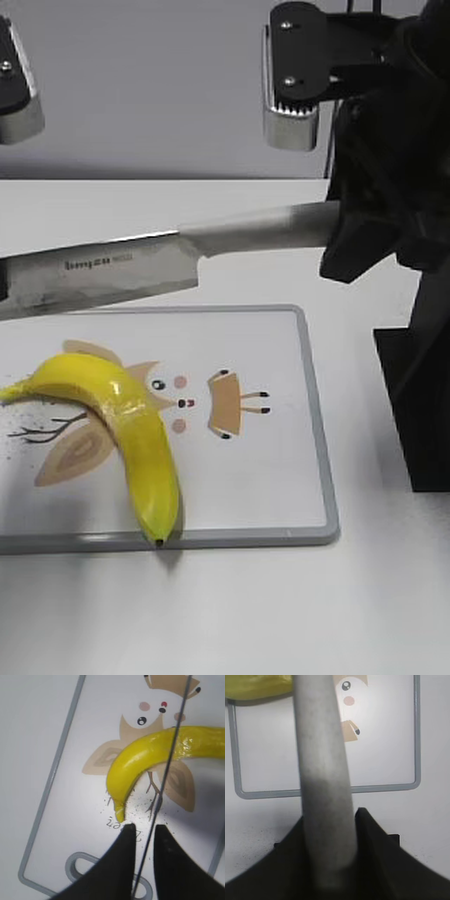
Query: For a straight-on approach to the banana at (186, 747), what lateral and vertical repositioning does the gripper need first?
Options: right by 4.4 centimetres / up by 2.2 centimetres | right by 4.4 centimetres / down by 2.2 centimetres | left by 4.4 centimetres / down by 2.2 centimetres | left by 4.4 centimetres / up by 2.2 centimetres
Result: right by 4.4 centimetres / up by 2.2 centimetres
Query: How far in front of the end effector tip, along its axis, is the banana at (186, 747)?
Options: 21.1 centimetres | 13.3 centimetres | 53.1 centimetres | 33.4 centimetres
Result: 13.3 centimetres
